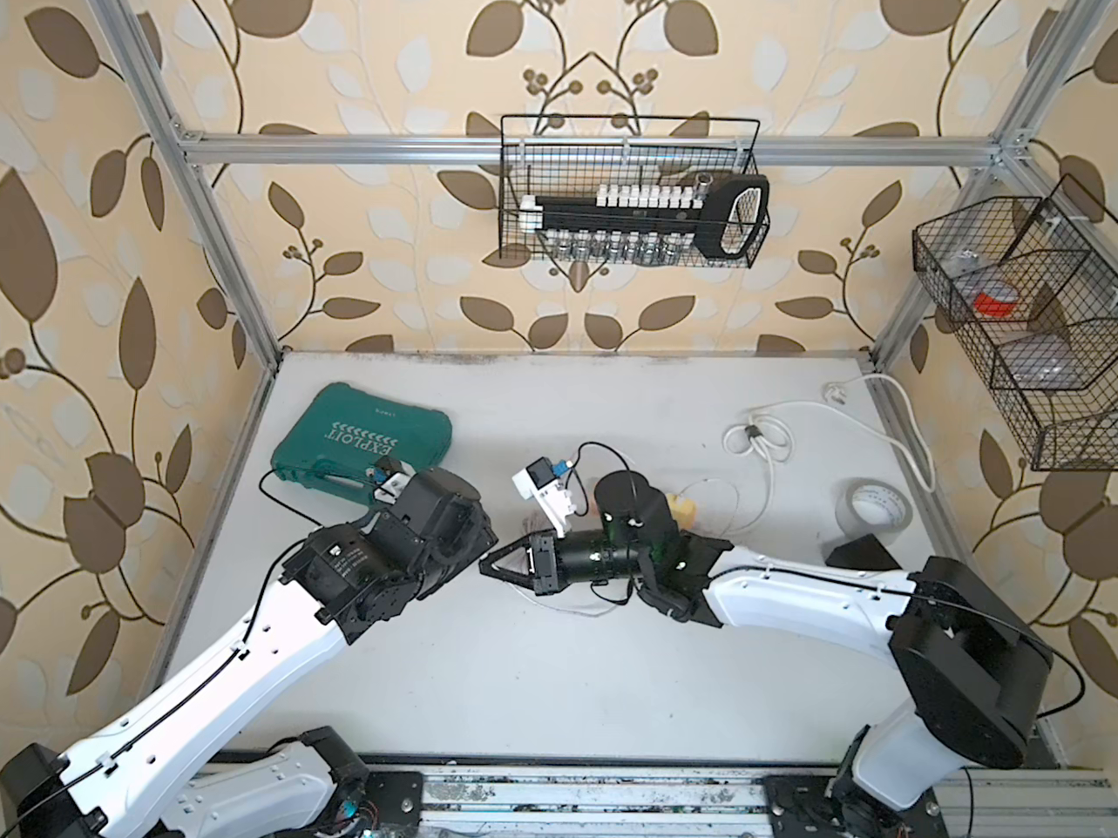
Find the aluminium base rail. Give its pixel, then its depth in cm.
(477, 833), 73.9 cm
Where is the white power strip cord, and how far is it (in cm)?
(878, 400), 118.1 cm
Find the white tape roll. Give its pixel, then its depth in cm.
(863, 506), 100.8 cm
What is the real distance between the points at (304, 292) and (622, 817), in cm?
96.3
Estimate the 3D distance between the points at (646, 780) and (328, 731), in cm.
38.3
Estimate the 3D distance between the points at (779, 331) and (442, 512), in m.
0.88
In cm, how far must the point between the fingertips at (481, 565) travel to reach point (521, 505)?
8.9
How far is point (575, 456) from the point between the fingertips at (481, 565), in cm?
17.1
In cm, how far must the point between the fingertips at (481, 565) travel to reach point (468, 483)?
18.7
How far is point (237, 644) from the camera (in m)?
0.45
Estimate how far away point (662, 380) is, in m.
1.21
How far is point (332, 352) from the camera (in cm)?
124.0
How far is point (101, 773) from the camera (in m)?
0.40
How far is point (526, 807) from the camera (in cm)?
76.4
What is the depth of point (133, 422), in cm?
86.7
